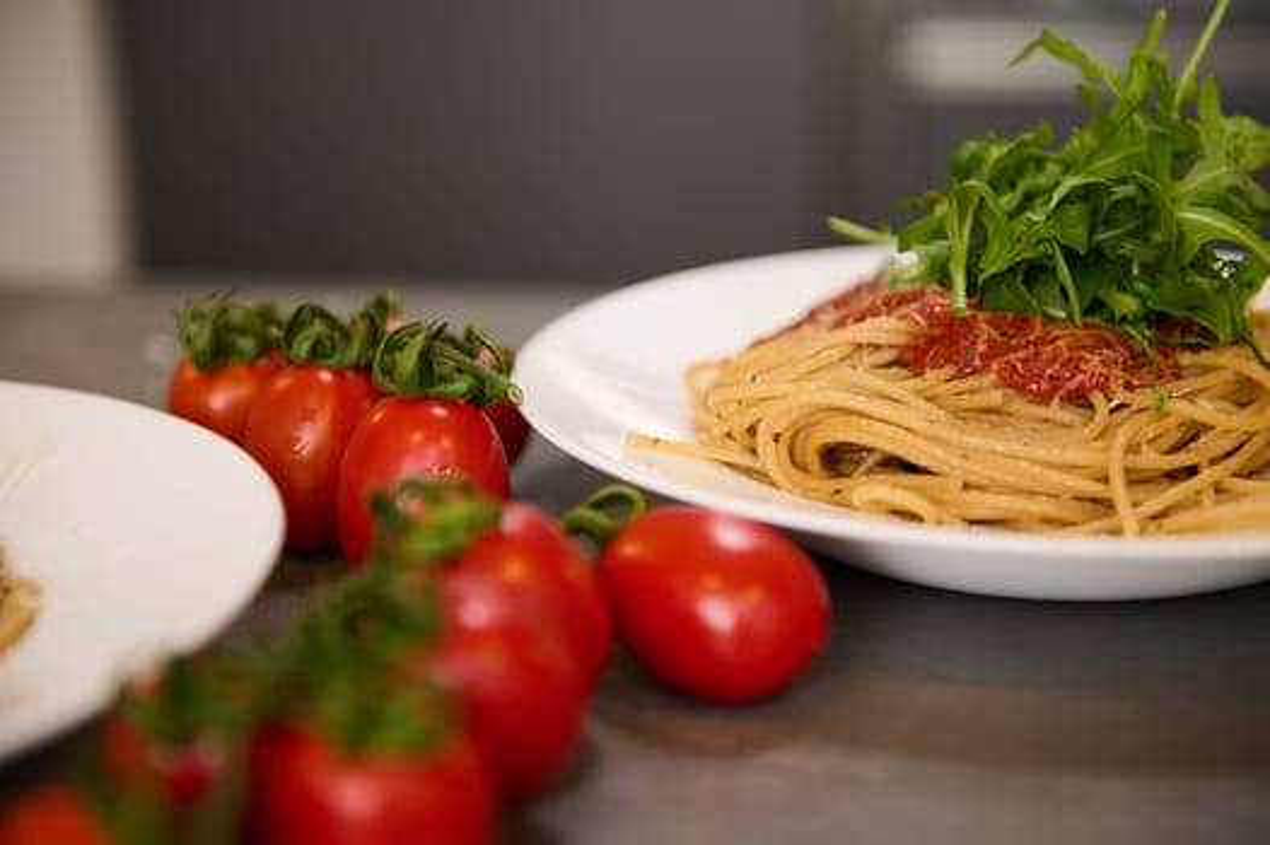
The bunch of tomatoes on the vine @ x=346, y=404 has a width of 8.7cm.
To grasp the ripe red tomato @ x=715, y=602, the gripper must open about 3.7cm.
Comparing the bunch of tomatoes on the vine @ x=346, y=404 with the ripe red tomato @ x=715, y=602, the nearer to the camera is the ripe red tomato.
